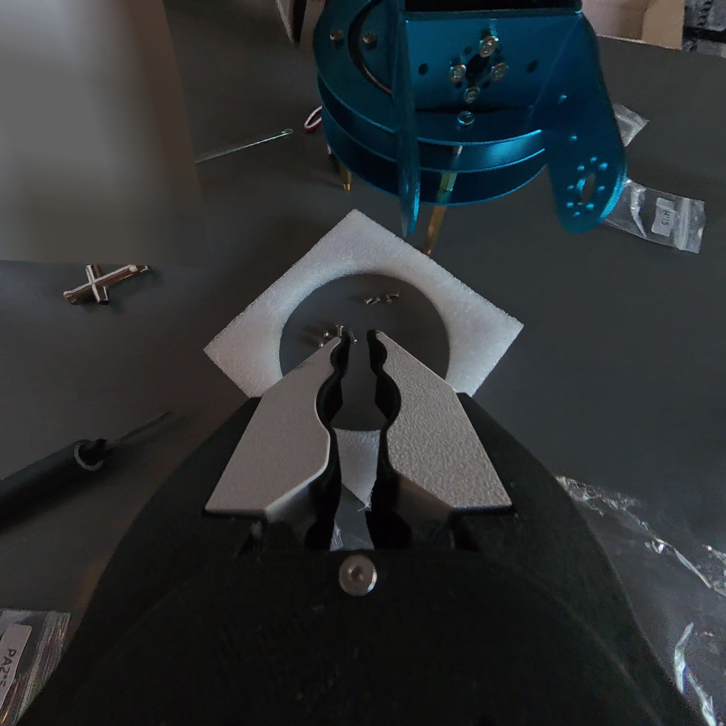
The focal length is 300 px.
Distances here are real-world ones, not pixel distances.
range the point at (240, 276) to the point at (455, 525): 6.8 in
the point at (649, 211) distance from viewpoint: 7.6 in
true distance the point at (513, 172) to the point at (491, 273): 2.2 in
point-to-point distance the point at (649, 211)–the point at (714, 173): 2.4 in
depth at the point at (240, 276): 7.2 in
